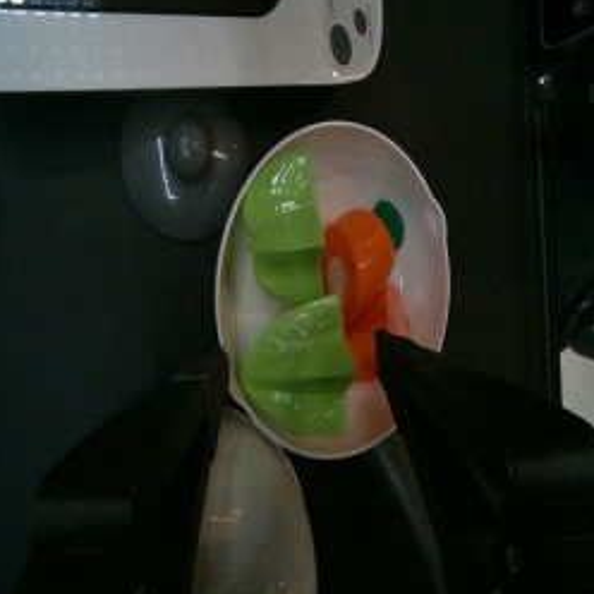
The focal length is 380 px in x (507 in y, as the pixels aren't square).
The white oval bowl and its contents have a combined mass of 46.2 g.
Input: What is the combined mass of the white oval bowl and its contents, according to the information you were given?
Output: 46.2 g
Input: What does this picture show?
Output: It shows a white oval bowl holding toy vegetable pieces in green and orange, seen between two dark gripper fingers.
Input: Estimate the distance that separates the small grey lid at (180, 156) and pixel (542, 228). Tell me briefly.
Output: Roughly 0.244 m in a straight line.
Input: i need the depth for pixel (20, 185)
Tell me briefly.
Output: About 0.148 m.
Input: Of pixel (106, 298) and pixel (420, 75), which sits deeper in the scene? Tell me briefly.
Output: My answer is pixel (420, 75).
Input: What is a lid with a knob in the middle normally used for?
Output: It is used to cover a pot or other container.
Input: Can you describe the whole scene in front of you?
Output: Your two dark gripper fingers reach in from the bottom of the view toward a white oval bowl of shiny green and orange toy food pieces on a dark surface. A grey lid with a round knob lies beside the bowl, and part of another pale, rounded object is visible below it. Part of a white, boxy appliance with dark buttons is at the top left.
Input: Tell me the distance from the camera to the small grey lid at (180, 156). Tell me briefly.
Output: It's about 0.146 m away.
